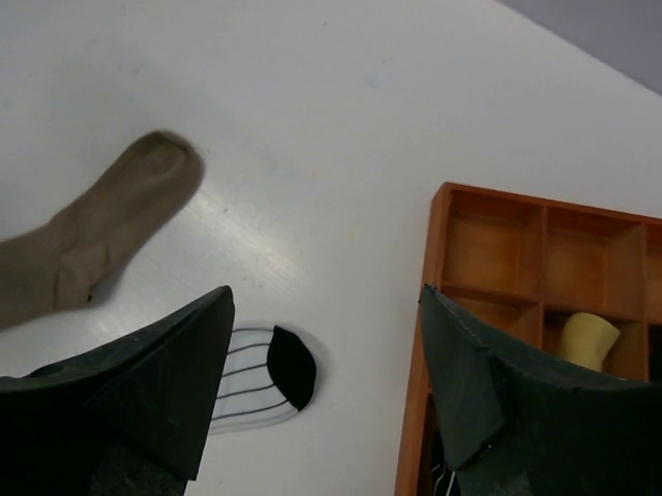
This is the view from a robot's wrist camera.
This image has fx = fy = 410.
Input: how far between the long tan-brown sock at (x=98, y=238) and the short white sock at (x=279, y=367)
(1) 20.6 inches
(2) 13.1 inches
(3) 8.3 inches
Output: (3) 8.3 inches
Input: Depth reading at the short white sock at (x=279, y=367)?
(1) 26.3 inches
(2) 105.0 inches
(3) 13.1 inches
(4) 52.5 inches
Output: (3) 13.1 inches
Input: Depth reading at the orange compartment tray at (x=490, y=248)?
(1) 14.9 inches
(2) 23.0 inches
Output: (1) 14.9 inches
Input: the camera and point (x=310, y=198) more than 30 inches apart?
(1) No
(2) Yes
Output: (1) No
Input: What's the camera's distance to point (x=539, y=17)?
(1) 12.0 inches
(2) 17.6 inches
Output: (2) 17.6 inches
Input: What's the depth to point (x=423, y=206)?
(1) 10.0 inches
(2) 15.5 inches
Output: (2) 15.5 inches
